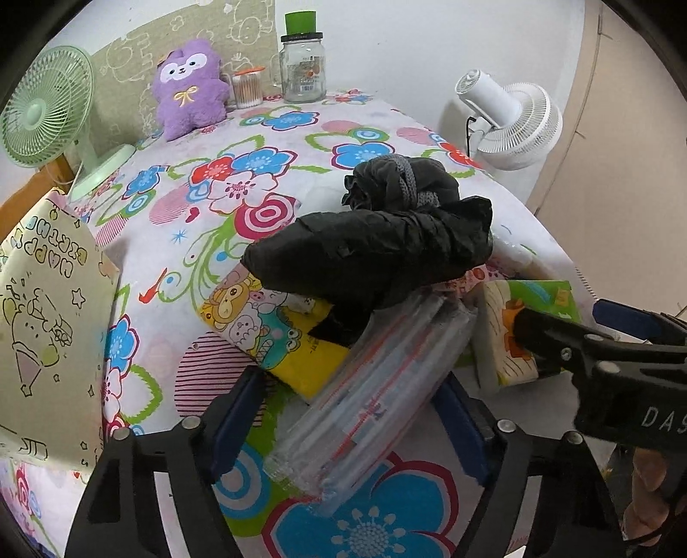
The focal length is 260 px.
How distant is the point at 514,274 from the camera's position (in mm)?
148

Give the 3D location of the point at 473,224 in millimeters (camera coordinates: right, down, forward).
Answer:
(53, -31, 98)

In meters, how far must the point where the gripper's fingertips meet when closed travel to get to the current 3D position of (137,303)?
0.150

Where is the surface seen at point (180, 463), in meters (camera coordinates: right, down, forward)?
(-0.045, 0.044, 0.051)

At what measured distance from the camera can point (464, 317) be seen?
11.0 centimetres

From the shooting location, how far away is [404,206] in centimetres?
11.7

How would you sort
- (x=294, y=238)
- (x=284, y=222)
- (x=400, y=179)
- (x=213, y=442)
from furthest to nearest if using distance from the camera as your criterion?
(x=284, y=222) > (x=400, y=179) > (x=294, y=238) > (x=213, y=442)

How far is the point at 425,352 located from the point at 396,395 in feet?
0.070

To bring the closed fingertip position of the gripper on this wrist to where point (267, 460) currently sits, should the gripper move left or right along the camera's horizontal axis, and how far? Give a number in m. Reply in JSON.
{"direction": "left", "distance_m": 0.034}

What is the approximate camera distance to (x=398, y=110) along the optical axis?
345mm

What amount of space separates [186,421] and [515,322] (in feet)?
0.459

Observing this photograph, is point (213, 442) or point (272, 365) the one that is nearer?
point (213, 442)

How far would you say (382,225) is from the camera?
0.089 meters

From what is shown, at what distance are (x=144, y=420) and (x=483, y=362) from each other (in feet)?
0.596

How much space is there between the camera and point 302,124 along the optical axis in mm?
298

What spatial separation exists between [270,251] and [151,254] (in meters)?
0.156

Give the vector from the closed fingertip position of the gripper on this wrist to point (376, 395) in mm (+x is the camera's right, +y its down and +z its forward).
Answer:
(11, 1, -37)

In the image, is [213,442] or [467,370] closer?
[213,442]

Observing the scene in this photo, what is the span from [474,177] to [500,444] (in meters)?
0.248

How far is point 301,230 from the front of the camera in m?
0.085

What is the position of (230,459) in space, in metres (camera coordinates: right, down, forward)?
(-0.038, 0.052, 0.069)

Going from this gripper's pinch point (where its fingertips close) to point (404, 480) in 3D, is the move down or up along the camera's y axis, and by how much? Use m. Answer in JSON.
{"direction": "down", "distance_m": 0.044}

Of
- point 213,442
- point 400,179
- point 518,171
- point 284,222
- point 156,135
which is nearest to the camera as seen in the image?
point 213,442

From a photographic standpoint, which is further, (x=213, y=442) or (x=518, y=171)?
(x=518, y=171)

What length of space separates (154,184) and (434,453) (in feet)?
1.203

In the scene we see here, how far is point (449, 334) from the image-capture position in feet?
0.346

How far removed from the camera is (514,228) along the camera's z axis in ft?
0.604
